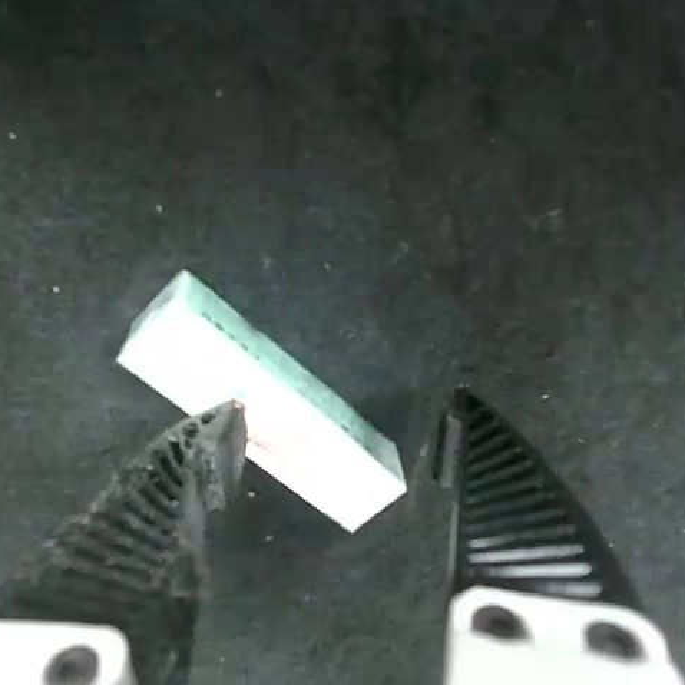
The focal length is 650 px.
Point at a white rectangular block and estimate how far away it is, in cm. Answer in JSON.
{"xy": [192, 347], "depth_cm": 11.7}
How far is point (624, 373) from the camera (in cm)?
13.2
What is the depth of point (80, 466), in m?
0.137
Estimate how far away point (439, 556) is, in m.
0.151
